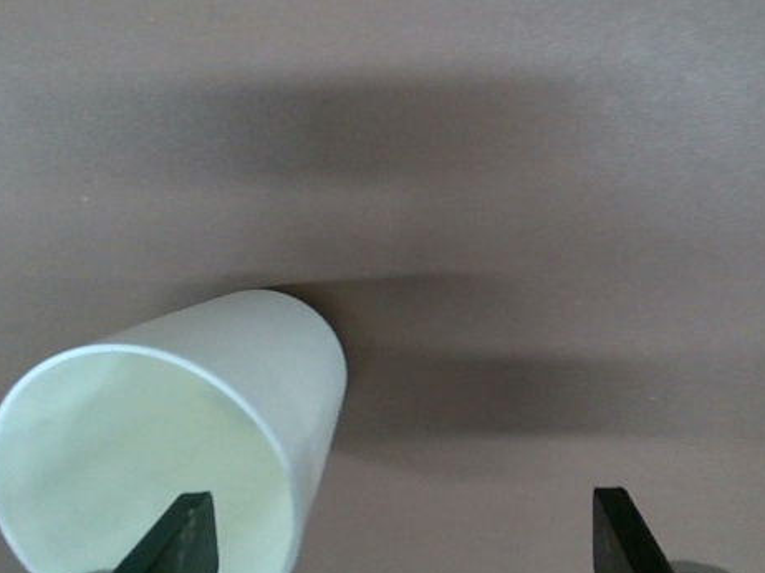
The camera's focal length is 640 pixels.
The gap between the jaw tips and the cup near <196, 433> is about 8.2 cm.
